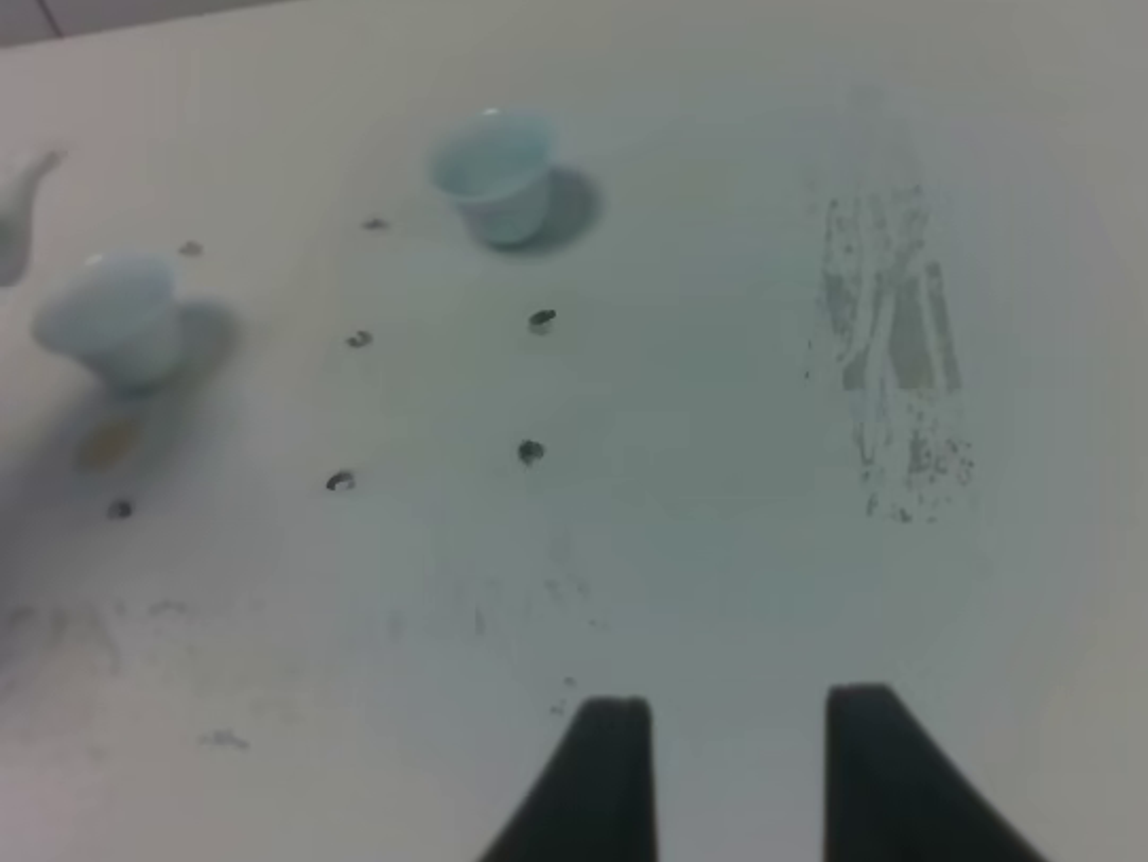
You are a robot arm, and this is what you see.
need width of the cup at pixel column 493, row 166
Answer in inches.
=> 2
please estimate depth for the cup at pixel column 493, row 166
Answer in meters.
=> 0.54
